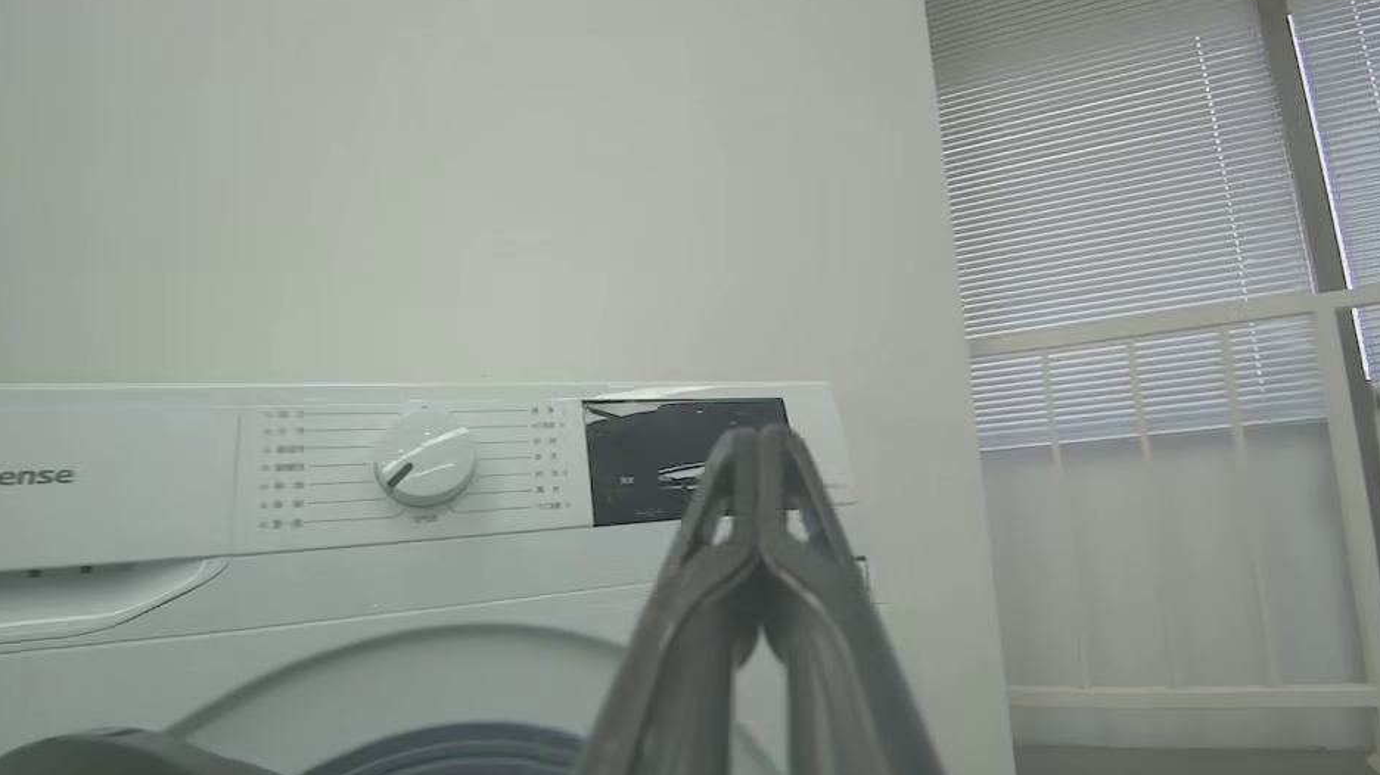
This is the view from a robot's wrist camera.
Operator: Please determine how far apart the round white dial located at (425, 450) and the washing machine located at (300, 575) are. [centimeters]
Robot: ~9.4 centimeters
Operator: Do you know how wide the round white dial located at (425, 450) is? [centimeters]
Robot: ~5.6 centimeters
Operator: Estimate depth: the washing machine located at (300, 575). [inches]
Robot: ~15.7 inches
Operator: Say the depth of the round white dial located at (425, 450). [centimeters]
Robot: ~43.3 centimeters
